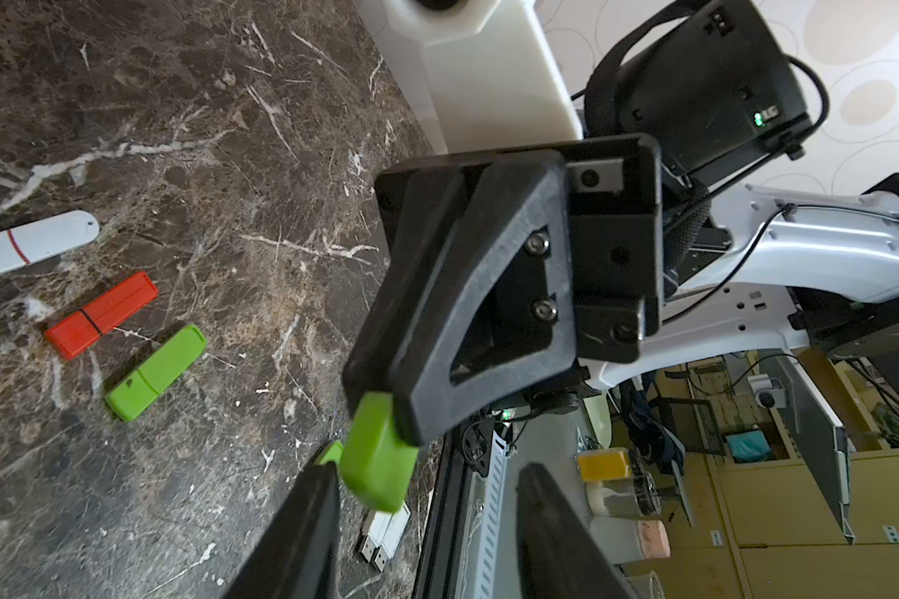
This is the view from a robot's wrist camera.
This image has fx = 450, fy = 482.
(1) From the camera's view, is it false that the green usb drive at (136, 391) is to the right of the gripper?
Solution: yes
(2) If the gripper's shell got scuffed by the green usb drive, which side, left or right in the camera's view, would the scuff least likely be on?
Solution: right
